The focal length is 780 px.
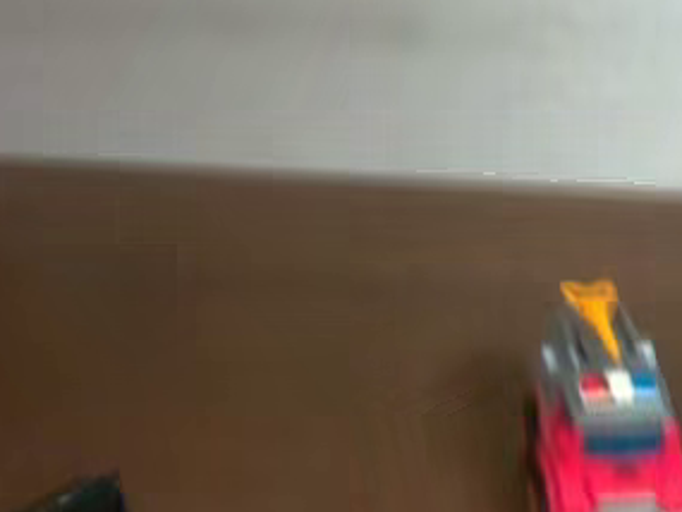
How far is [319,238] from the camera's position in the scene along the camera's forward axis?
22.28 inches

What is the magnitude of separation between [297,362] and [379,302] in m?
0.072

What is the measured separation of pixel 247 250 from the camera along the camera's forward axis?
22.08 inches

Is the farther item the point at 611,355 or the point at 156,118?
the point at 156,118

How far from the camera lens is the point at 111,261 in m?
0.561

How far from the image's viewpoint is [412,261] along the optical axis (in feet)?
1.710

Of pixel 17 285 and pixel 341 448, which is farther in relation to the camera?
pixel 17 285

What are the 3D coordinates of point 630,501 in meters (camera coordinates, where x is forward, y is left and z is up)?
(0.274, -0.106, -0.091)

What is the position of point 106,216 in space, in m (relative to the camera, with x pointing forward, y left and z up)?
(0.630, 0.171, 0.030)

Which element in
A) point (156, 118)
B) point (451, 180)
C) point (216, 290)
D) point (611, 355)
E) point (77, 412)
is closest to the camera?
point (611, 355)

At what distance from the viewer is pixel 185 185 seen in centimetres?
67.1

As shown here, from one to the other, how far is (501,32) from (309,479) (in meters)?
0.368

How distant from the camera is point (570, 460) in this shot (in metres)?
0.290

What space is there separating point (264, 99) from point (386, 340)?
0.955ft

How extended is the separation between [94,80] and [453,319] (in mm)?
407

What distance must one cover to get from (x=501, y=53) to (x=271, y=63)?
0.610 ft

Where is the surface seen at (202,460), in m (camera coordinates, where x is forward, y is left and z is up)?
(0.376, 0.061, -0.093)

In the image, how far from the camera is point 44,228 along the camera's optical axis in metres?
0.618

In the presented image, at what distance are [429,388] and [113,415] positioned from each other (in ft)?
0.510

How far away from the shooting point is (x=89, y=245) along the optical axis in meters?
0.586

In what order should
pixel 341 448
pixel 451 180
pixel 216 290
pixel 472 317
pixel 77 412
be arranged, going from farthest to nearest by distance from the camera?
pixel 451 180, pixel 216 290, pixel 472 317, pixel 77 412, pixel 341 448

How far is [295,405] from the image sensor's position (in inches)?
15.86

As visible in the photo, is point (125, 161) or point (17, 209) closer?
point (17, 209)
